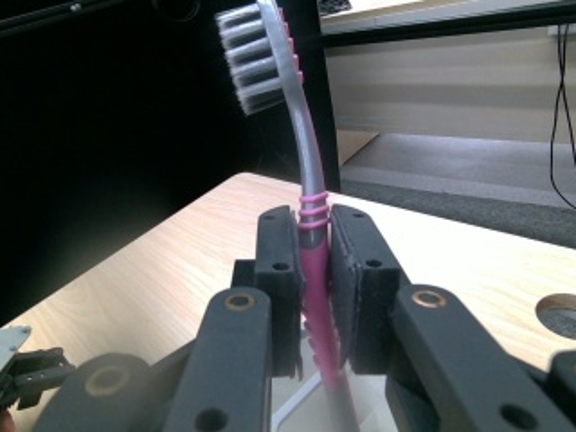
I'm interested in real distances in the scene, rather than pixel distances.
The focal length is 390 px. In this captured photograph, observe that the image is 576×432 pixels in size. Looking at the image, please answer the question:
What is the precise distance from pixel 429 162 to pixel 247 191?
1.502 metres

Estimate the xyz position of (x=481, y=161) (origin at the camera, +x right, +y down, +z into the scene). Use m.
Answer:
(0.892, -0.254, 1.827)

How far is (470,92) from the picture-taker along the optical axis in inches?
54.57

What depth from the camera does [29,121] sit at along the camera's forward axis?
1.117 meters

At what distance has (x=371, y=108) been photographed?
5.630 ft

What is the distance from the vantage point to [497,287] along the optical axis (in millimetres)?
373

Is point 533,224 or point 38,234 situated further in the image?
point 533,224

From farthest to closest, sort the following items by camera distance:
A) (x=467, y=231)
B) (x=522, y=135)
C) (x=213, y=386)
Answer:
1. (x=522, y=135)
2. (x=467, y=231)
3. (x=213, y=386)

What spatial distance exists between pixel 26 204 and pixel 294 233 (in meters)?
1.332

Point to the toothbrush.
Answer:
(297, 116)

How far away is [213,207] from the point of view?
65.5 centimetres

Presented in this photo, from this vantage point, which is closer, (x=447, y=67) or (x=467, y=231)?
(x=467, y=231)

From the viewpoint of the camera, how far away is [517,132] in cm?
135.7

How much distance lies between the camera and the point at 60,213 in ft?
4.036

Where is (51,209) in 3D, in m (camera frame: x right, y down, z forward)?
(-0.749, -0.020, 1.209)

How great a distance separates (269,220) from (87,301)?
1.708 ft

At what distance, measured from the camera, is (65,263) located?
1.280 m

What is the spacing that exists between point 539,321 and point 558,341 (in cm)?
2.2
